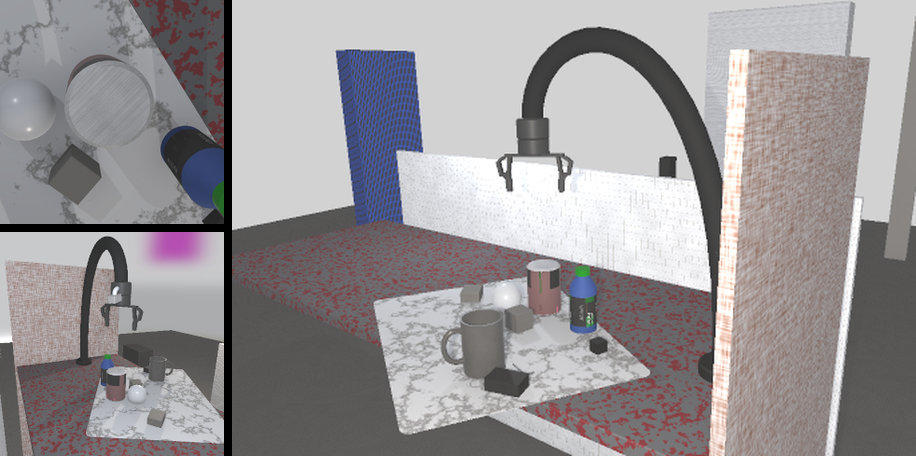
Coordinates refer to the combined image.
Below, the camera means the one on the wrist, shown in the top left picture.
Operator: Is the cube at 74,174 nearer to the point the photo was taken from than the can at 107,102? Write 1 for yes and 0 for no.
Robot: 0
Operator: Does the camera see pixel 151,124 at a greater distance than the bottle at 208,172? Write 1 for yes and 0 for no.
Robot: 1
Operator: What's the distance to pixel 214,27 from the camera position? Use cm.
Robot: 36.1 cm
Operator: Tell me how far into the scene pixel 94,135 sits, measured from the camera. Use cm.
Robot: 25.9 cm
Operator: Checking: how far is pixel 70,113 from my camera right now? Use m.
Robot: 0.252 m
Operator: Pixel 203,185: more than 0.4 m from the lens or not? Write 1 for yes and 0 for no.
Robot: 0
